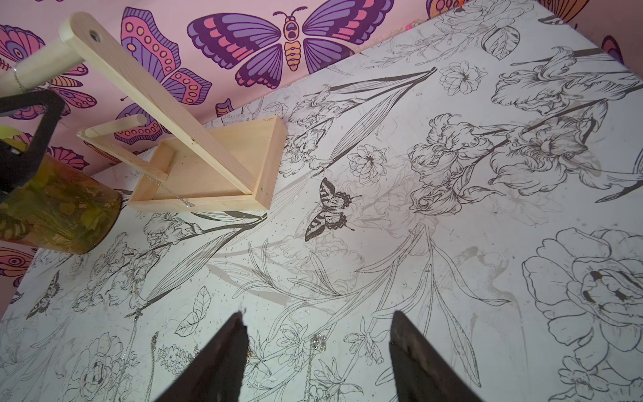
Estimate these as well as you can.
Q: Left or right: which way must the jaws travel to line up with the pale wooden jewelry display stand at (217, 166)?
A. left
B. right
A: A
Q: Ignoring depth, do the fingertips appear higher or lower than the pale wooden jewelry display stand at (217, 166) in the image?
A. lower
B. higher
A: A
